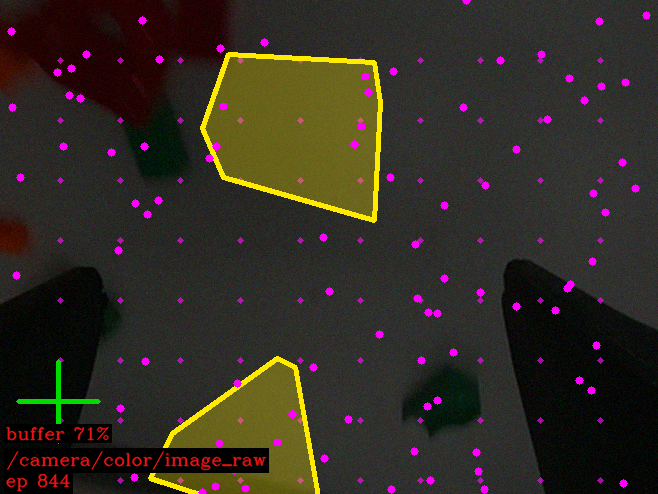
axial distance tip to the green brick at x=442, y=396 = 3.9 centimetres
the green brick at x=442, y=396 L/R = right
